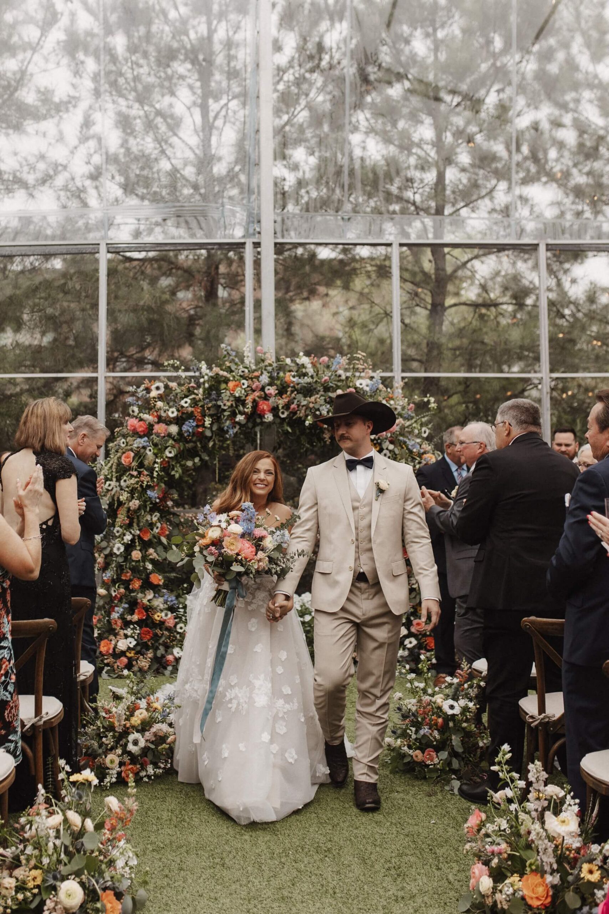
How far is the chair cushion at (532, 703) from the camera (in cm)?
411.3
